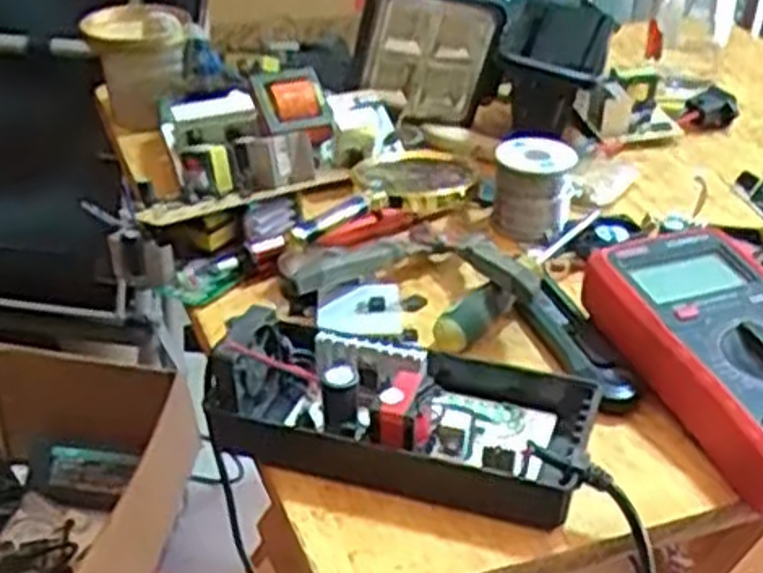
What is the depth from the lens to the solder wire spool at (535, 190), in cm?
69.9
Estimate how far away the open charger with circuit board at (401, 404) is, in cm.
50.3
